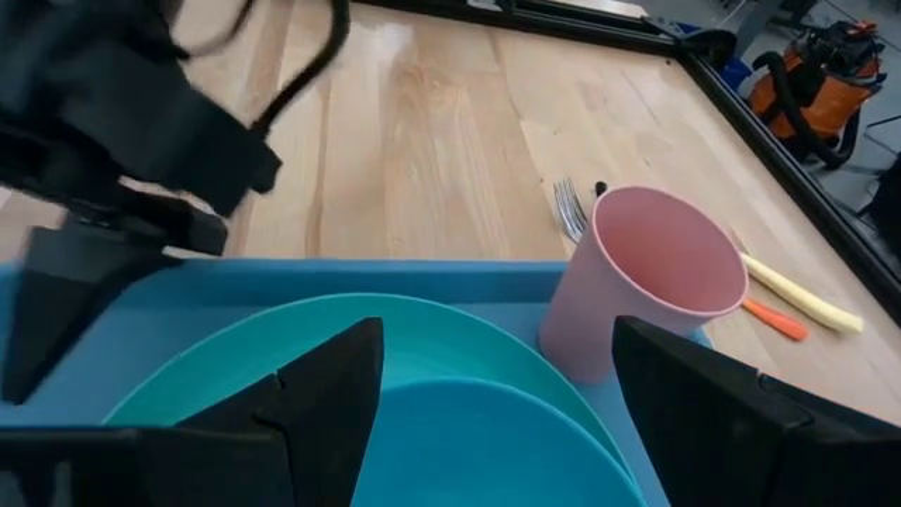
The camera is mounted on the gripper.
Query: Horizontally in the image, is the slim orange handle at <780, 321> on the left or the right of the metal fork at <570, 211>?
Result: right
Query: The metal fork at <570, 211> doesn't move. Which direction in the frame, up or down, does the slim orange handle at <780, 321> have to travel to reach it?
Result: up
